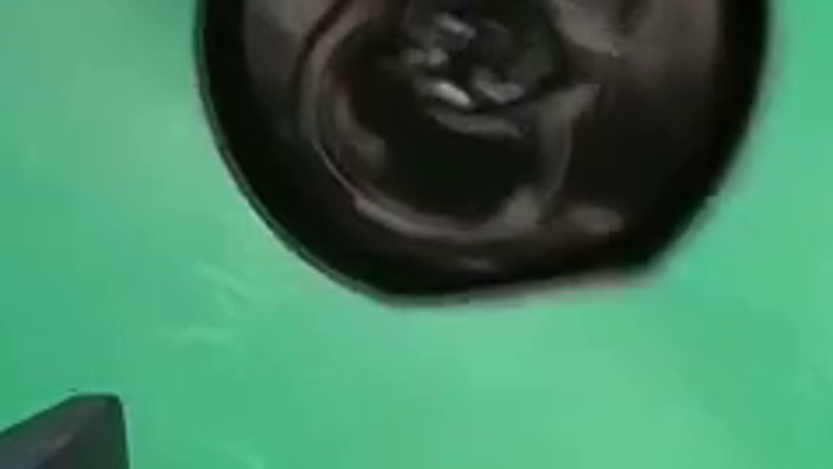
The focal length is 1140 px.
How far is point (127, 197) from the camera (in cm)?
26.3
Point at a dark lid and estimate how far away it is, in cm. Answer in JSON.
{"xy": [481, 22], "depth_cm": 14.7}
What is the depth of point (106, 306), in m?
0.27
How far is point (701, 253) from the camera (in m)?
0.27
